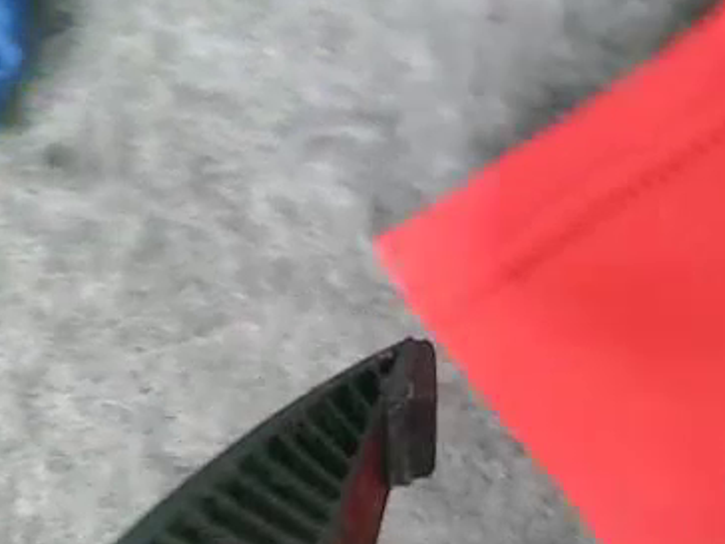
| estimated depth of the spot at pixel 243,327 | 19.3 cm. |
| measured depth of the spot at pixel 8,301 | 19.4 cm. |
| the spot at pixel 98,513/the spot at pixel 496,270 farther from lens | The spot at pixel 98,513. |
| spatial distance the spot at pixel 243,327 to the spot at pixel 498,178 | 7.3 cm. |
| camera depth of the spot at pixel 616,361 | 14.6 cm. |
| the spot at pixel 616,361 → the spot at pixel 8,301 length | 12.3 cm. |
